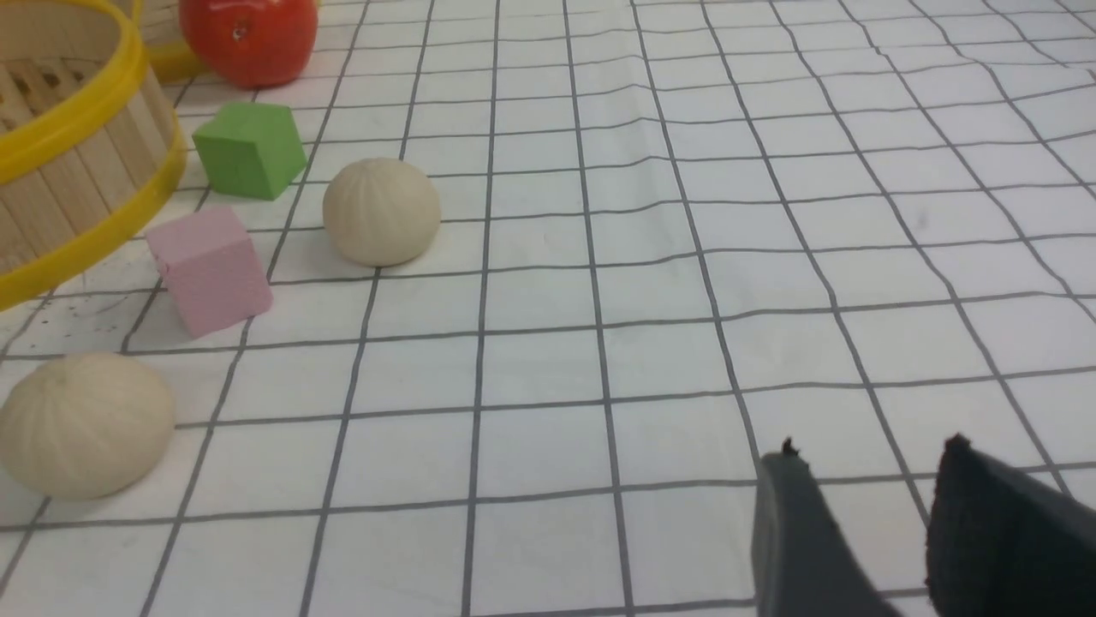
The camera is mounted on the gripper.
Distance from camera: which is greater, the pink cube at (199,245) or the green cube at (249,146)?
green cube
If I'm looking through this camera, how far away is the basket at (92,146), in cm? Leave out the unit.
34.5
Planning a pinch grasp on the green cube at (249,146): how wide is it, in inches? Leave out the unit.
1.9
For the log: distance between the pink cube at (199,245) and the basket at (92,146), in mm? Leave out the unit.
92
